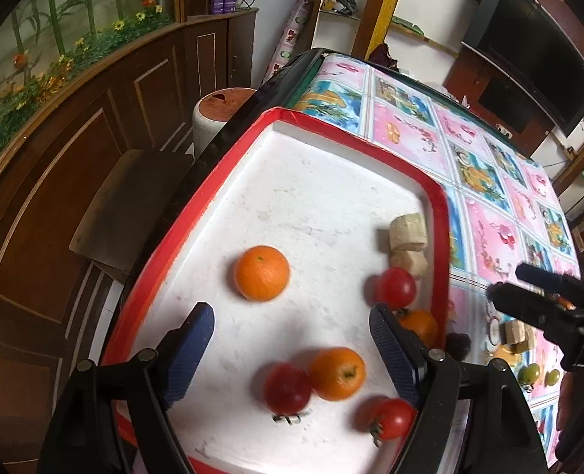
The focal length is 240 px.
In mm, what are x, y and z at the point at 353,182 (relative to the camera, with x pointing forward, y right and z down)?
(225, 59, -53)

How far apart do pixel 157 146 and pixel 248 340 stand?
112.7 cm

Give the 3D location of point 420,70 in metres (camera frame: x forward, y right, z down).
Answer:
(1.079, 0.796, -1.040)

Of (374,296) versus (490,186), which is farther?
(490,186)

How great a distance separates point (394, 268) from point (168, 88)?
116.4cm

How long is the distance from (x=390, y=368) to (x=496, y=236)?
11.43 inches

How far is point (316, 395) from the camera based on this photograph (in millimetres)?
132

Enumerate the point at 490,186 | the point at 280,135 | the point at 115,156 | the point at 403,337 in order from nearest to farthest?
the point at 403,337 → the point at 280,135 → the point at 490,186 → the point at 115,156

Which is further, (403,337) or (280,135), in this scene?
(280,135)

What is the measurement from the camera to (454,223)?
23.4 centimetres

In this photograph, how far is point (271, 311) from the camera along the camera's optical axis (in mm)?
154

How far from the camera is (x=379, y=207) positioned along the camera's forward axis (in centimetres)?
21.7

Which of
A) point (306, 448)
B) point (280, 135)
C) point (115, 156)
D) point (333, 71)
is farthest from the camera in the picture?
point (115, 156)

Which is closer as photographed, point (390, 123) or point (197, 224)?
point (197, 224)

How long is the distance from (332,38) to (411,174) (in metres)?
1.393

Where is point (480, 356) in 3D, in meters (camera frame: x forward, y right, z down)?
(0.160, 0.183, 0.116)

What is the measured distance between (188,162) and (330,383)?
2.041 feet

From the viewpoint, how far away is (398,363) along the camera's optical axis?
75 mm

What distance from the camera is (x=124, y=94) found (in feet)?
1.978

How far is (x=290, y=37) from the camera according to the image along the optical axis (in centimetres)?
102.0

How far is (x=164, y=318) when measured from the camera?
0.136m

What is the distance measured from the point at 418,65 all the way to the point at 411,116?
1.248m

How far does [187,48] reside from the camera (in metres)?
0.793
